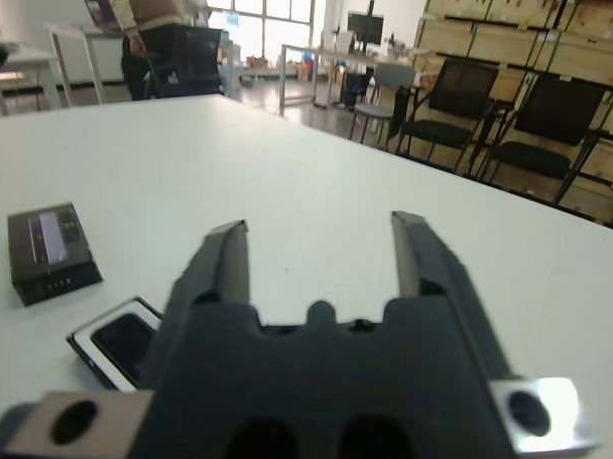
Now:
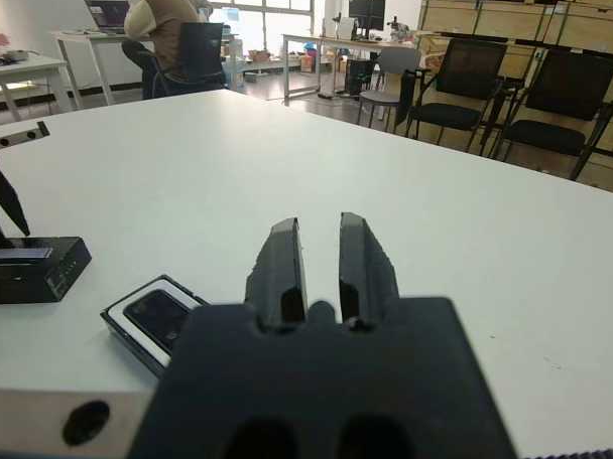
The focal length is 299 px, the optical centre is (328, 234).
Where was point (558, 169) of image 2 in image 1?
[542, 191]
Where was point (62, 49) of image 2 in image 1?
[55, 44]
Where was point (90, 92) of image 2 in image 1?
[81, 86]
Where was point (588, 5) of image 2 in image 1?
[578, 35]
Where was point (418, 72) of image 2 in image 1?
[412, 89]
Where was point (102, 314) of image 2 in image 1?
[68, 339]
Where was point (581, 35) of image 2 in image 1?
[570, 63]
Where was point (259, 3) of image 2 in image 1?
[259, 12]
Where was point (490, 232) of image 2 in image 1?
[476, 259]
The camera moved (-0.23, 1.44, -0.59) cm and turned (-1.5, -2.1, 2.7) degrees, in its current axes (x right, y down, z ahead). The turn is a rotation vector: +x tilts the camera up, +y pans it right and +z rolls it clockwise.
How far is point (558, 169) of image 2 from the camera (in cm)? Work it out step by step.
In image 1: (542, 191)
Lens distortion: small
Without the rotation = (542, 191) rotated by (1.5, 2.1, -2.7) degrees = (558, 171)
Parallax in y = 171 - 169 = 2 px, too small to triangulate
Depth ≈ 222.3 cm
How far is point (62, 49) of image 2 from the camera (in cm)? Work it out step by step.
In image 1: (55, 44)
Lens distortion: too large to triangulate
Depth ≈ 240.6 cm
